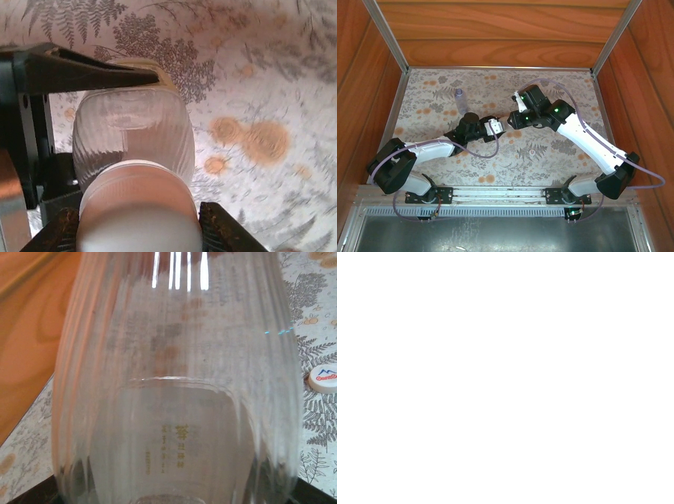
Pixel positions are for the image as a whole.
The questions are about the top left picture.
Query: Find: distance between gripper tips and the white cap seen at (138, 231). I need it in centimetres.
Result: 0.9
